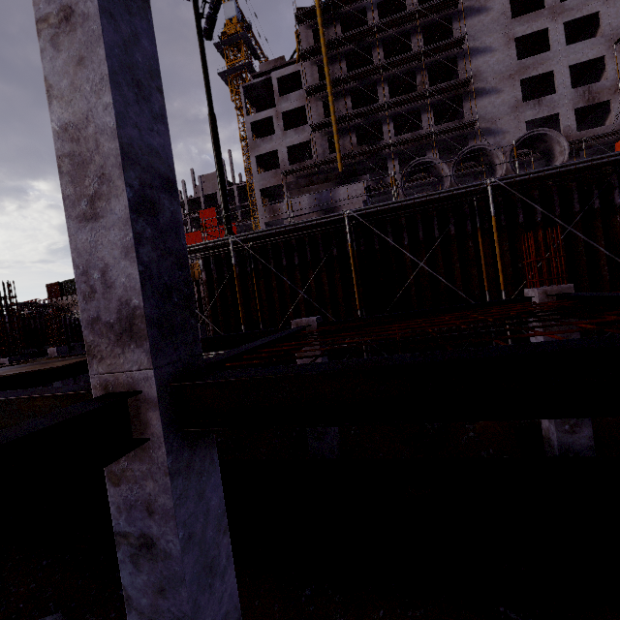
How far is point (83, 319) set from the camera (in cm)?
241

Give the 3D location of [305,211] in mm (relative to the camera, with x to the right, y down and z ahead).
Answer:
(-210, -4733, 14922)

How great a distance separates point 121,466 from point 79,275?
59.2 inches

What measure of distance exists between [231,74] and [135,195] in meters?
59.8

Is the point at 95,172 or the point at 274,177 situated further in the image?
the point at 274,177

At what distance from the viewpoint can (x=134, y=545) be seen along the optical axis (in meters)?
2.39

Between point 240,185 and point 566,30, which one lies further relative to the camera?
point 240,185

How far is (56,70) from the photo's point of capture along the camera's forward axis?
235cm

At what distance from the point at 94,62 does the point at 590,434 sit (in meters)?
8.78

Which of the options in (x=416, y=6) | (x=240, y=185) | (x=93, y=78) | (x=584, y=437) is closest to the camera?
(x=93, y=78)

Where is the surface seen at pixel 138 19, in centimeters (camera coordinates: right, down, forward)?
(-145, -244, 261)

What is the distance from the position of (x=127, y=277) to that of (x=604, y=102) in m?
43.0

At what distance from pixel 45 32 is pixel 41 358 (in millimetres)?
10128

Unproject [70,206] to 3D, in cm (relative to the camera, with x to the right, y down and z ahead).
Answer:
(-184, -79, 238)

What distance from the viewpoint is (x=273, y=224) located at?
1593 inches

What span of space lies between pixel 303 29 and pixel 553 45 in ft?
82.6

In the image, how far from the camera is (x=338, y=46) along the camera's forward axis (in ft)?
110

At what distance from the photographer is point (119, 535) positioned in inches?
95.5

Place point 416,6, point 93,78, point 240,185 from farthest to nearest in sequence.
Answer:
1. point 240,185
2. point 416,6
3. point 93,78

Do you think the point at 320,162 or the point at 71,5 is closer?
the point at 71,5

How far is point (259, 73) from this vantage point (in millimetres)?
40781

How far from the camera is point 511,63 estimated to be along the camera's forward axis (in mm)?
30000

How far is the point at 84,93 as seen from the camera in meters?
2.29
